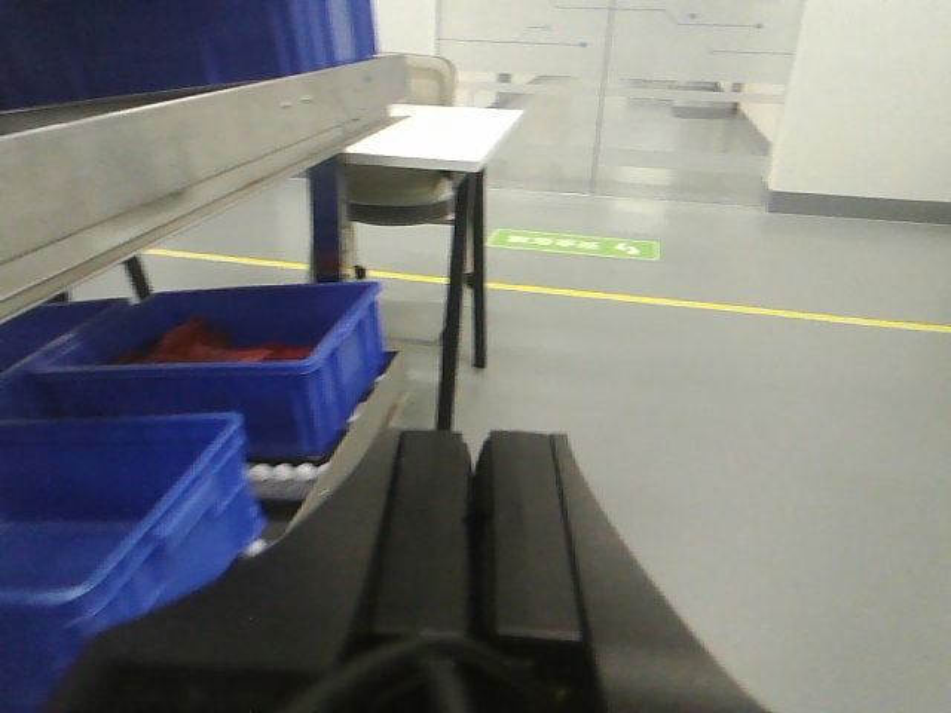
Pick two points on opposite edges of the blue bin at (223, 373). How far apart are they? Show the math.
True span ≈ 52.9 cm
Opposite edges: (35, 381), (381, 368)
Apparent span = √((381 − 35)² + (381 − 368)²) = 346 px
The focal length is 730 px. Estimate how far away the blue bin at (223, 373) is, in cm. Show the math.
Depth = focal length × true span / apparent span = 730 × 52.9 / 346 = 111.6 cm
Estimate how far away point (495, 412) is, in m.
2.18
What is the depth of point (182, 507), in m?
0.81
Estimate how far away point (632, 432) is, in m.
2.06
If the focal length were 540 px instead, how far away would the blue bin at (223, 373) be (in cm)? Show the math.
Depth = focal length × true span / apparent span = 540 × 52.9 / 346 = 82.6 cm
